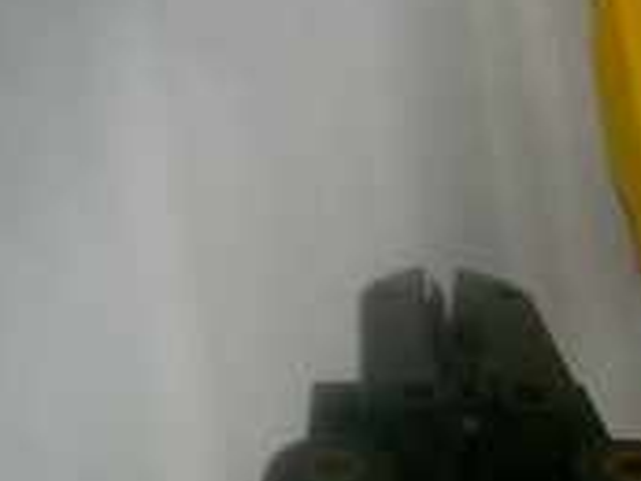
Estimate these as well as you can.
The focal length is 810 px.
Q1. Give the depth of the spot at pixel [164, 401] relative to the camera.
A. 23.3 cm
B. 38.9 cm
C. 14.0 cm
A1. A.

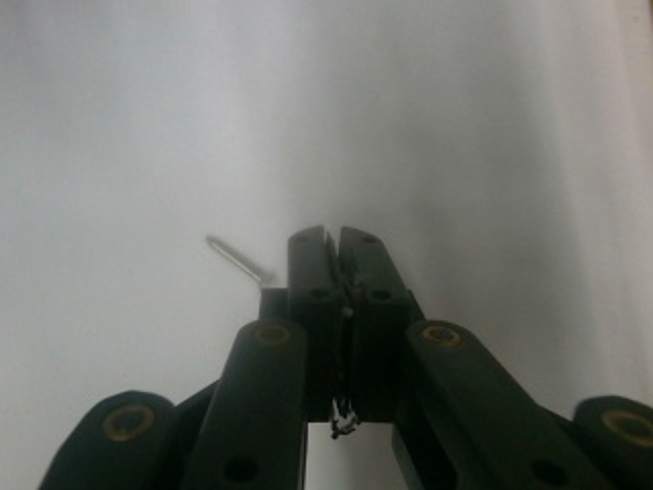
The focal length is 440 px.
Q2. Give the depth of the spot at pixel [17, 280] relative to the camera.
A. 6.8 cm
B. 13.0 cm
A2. B.

